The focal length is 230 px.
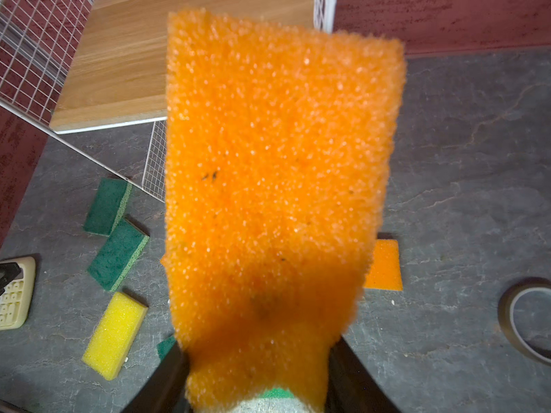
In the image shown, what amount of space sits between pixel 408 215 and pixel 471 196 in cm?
9.8

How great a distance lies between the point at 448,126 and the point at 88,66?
1.819 feet

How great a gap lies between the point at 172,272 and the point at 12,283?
64.7 centimetres

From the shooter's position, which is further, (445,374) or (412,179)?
(412,179)

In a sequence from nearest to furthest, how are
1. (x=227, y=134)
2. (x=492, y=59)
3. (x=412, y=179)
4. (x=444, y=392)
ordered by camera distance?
(x=227, y=134) < (x=444, y=392) < (x=412, y=179) < (x=492, y=59)

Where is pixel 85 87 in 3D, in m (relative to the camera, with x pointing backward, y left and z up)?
(-0.243, 0.216, 0.127)

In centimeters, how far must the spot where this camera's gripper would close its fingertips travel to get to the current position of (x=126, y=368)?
44.1

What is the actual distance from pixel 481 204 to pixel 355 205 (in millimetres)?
438

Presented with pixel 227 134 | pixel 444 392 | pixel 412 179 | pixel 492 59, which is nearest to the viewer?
pixel 227 134

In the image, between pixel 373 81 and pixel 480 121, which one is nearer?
pixel 373 81

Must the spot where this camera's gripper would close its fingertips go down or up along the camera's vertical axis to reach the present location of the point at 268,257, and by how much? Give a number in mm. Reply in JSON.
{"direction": "up", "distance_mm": 34}

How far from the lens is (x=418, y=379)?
0.339m

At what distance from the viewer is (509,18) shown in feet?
1.403

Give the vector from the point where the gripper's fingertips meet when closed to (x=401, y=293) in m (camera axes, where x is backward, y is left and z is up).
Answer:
(-0.275, -0.196, -0.074)

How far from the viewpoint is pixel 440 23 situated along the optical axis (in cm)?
44.1

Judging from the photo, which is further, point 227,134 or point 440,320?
point 440,320

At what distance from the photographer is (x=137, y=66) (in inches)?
9.33

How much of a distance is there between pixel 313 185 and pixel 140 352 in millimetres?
478

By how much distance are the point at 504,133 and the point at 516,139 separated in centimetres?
1.8

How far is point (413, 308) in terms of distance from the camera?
0.363m

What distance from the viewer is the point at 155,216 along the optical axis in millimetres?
464

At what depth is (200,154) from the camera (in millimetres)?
62

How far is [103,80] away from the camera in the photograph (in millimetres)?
241

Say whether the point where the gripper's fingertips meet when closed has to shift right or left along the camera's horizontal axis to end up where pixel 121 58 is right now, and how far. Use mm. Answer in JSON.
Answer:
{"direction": "left", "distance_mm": 167}

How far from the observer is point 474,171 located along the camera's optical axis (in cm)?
40.5

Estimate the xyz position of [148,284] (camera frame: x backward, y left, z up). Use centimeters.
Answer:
(-42.5, 24.2, -13.8)

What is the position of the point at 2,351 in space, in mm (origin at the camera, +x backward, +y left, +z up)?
(-424, 546, -272)
